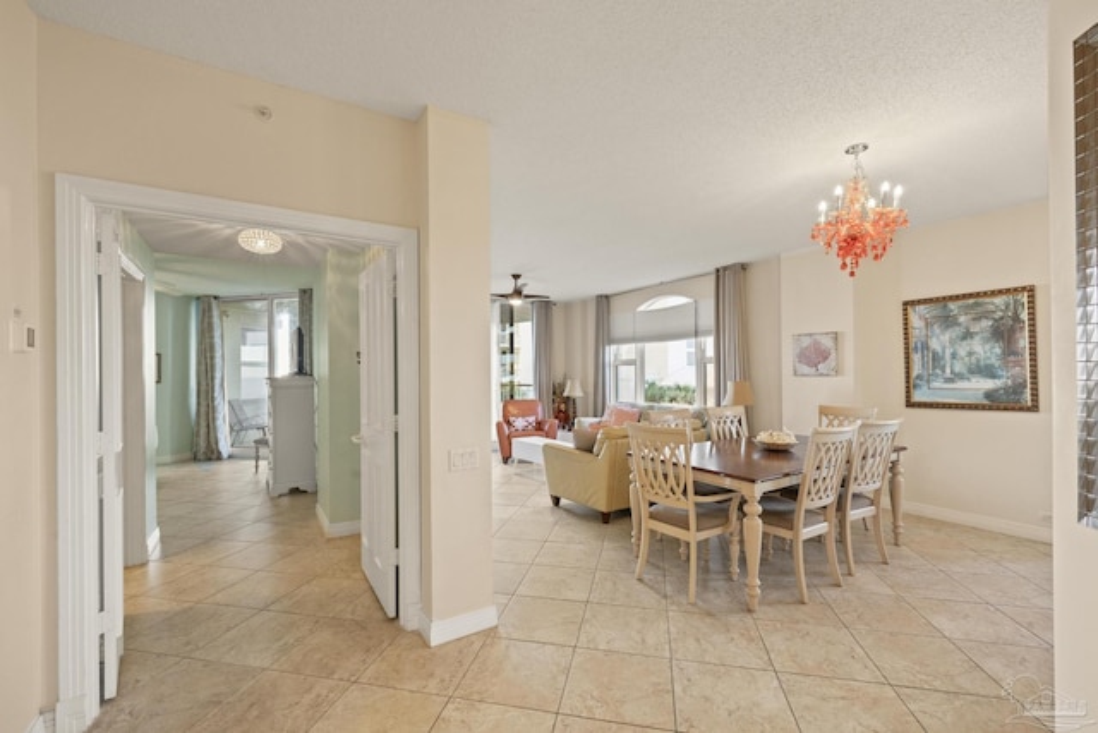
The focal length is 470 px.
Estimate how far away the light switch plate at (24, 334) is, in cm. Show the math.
Edges: (19, 317), (19, 352)
True size ≈ 11.9 cm
Size in the image = 352 − 317 = 35 px
Depth = focal length × true size ÷ size in the image = 470 × 11.9 ÷ 35 = 159.8 cm
